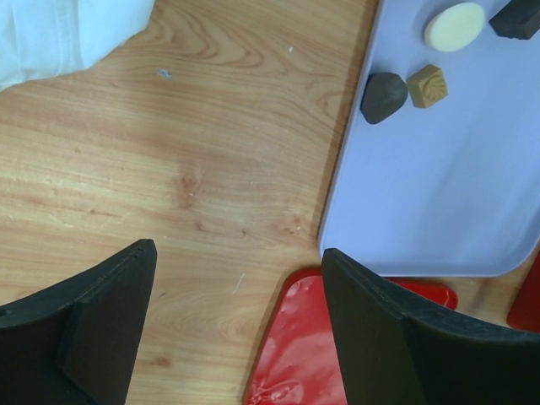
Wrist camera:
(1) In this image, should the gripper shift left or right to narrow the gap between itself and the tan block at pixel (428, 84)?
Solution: Right
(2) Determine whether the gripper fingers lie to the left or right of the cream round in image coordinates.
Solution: Left
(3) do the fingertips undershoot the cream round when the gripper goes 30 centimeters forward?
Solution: No
